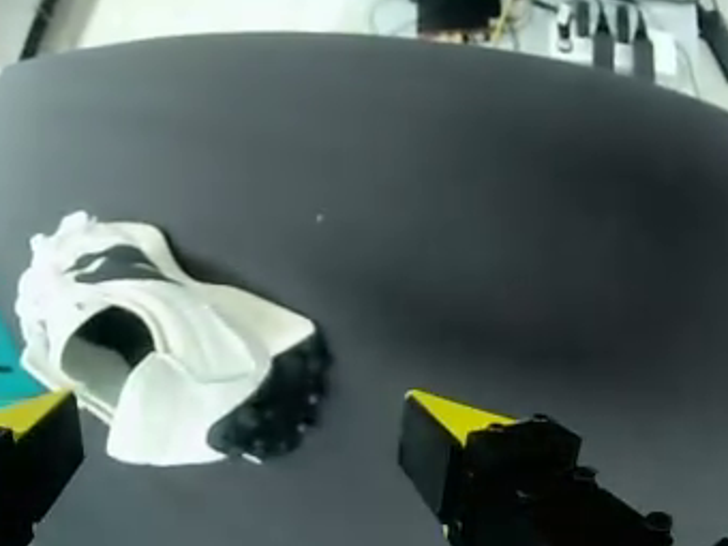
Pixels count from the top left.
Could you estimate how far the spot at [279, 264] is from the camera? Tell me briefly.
Roughly 26.6 centimetres.
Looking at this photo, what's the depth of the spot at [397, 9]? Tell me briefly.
That's 96.5 centimetres.
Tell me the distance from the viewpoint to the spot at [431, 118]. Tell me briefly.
The camera is 22.7 centimetres from the spot at [431, 118].
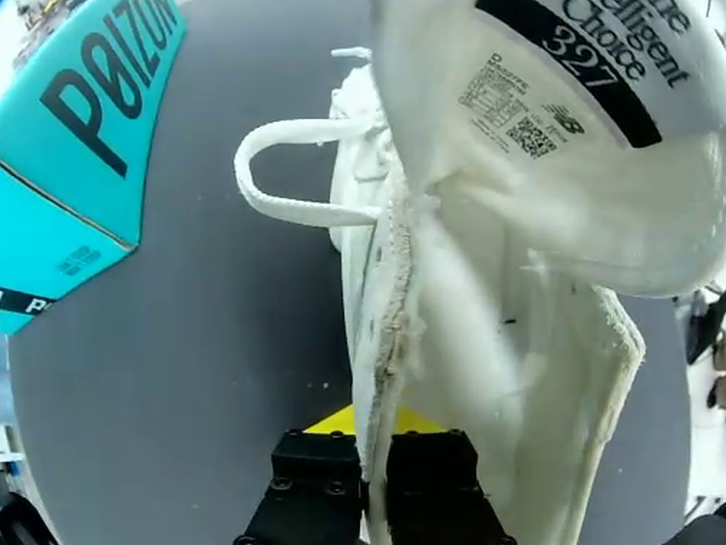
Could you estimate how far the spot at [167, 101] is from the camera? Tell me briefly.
Roughly 22.6 centimetres.
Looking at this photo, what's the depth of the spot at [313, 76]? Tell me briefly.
That's 21.8 centimetres.
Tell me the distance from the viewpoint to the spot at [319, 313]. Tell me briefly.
The camera is 16.3 centimetres from the spot at [319, 313].
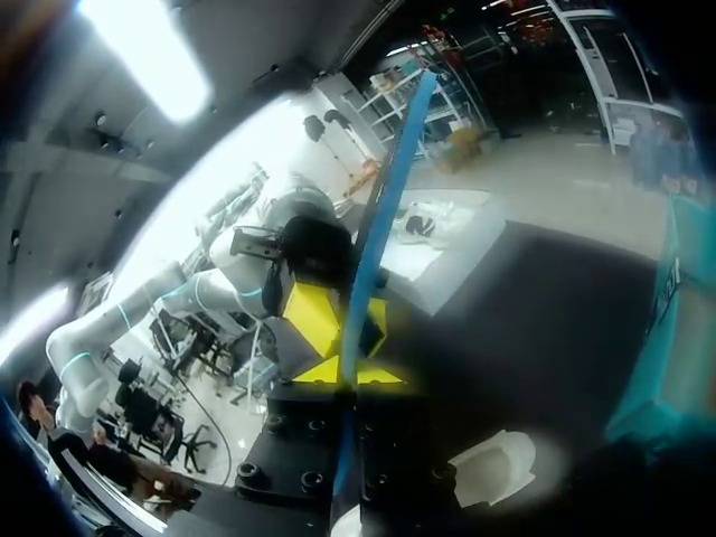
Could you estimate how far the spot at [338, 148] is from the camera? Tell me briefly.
Roughly 433.2 centimetres.
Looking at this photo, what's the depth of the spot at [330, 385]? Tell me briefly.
That's 8.3 centimetres.
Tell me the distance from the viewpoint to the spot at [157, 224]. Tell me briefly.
The camera is 334.3 centimetres from the spot at [157, 224].
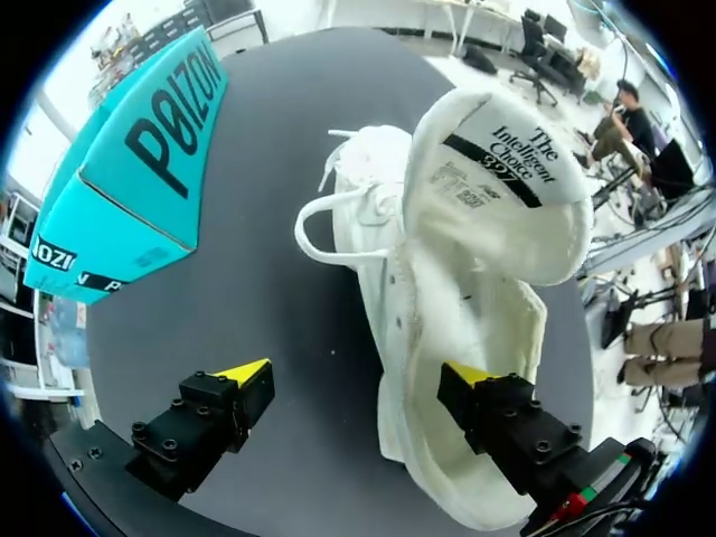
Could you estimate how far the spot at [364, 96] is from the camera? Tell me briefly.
Roughly 25.5 centimetres.
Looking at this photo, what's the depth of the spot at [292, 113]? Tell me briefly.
That's 24.8 centimetres.
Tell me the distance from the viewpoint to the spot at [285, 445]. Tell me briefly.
The camera is 15.5 centimetres from the spot at [285, 445].
